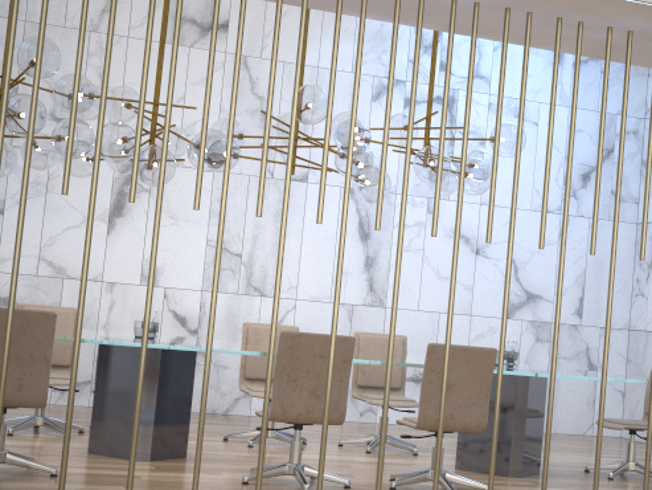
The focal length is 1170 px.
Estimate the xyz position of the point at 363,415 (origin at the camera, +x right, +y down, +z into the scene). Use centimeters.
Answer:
(40, 183, 1264)

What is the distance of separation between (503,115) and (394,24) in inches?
341

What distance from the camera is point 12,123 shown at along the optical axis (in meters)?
7.74

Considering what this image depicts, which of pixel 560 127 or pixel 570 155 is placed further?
pixel 560 127

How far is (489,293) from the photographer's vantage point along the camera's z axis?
42.9ft

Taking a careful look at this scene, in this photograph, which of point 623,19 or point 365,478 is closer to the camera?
point 623,19

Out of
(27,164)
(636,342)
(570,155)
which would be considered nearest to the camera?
(27,164)

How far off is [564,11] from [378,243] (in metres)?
7.85

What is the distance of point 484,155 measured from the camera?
9.49 meters

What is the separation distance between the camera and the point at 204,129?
177 inches

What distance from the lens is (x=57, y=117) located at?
12.0 metres

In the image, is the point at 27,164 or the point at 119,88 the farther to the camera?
the point at 119,88

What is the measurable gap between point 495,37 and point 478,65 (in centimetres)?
769

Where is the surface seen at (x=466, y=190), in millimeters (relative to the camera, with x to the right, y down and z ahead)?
(1035, -405, 8592)

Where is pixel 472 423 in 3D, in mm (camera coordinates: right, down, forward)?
(983, 1190, 7798)

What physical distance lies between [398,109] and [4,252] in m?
4.37

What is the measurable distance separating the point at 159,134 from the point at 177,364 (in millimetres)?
1639

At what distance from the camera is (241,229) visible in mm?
12382

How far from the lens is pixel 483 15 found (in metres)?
5.18

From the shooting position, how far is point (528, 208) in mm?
13216

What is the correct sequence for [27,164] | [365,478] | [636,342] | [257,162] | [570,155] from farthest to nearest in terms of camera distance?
[636,342], [257,162], [365,478], [570,155], [27,164]

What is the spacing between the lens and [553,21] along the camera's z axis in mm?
5160

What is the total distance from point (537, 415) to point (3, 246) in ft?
18.5
